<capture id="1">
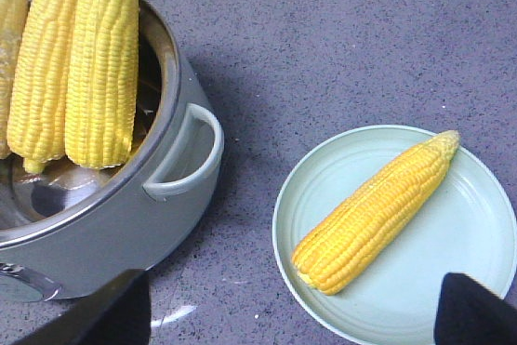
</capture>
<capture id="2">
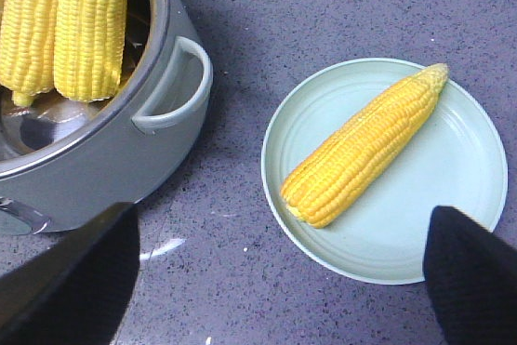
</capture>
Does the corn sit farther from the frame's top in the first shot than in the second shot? Yes
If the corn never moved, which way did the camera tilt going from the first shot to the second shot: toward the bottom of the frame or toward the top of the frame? Toward the bottom of the frame
